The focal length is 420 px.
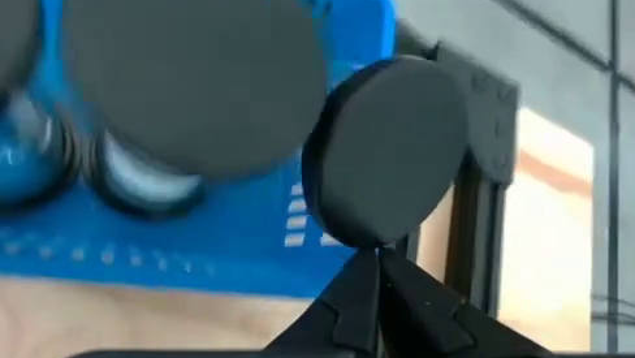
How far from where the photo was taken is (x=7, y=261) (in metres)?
0.101

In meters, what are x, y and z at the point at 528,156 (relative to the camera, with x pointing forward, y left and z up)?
(0.263, -0.135, 0.014)

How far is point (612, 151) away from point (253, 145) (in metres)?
1.856

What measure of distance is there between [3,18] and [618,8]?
2.344 meters

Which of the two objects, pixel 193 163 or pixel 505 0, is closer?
pixel 193 163

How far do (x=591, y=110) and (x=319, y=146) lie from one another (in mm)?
1792

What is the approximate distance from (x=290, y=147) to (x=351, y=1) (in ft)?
0.348

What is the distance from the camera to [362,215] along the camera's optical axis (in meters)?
0.097

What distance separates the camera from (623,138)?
158.2cm

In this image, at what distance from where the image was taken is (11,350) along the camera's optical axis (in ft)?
0.447

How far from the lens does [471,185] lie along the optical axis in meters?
0.216

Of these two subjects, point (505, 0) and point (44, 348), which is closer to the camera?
point (44, 348)

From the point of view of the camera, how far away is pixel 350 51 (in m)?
0.169

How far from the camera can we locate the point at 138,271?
11.6cm

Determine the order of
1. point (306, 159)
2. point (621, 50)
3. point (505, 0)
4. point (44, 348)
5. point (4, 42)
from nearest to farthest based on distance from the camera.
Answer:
point (4, 42) < point (306, 159) < point (44, 348) < point (505, 0) < point (621, 50)

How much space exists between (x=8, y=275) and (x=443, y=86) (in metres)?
0.112

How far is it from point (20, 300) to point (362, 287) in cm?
12.3

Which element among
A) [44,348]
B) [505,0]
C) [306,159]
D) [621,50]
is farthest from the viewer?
[621,50]

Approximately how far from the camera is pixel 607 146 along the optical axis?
1534 millimetres

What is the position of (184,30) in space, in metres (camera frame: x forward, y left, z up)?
(0.073, 0.023, 0.025)

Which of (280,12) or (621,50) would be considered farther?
(621,50)

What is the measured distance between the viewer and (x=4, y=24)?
6.5 centimetres

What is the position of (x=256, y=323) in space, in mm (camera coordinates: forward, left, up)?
(172, 25, -59)
